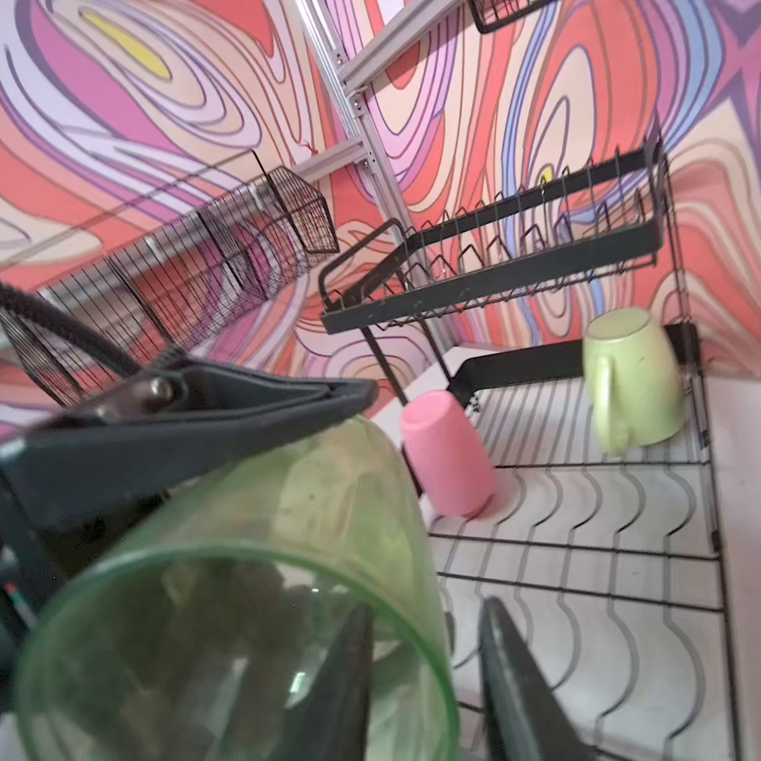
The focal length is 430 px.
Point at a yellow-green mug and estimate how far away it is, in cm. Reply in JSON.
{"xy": [633, 382], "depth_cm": 37.6}
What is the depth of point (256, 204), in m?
0.627
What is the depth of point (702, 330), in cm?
49.4
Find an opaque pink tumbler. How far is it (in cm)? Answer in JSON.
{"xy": [448, 461], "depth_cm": 40.7}
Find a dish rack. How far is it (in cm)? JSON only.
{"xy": [493, 290], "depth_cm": 28.1}
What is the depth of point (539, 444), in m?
0.472
